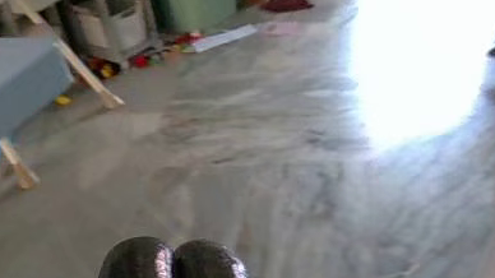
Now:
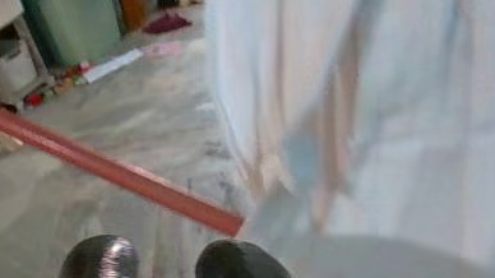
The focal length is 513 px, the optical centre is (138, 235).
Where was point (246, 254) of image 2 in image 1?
on the gripper
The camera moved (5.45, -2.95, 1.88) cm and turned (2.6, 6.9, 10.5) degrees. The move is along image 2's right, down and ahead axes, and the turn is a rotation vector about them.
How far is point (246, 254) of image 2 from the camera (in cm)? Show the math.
In image 1: it moves with the camera, so can't triangulate
Estimated depth ≈ 8.9 cm
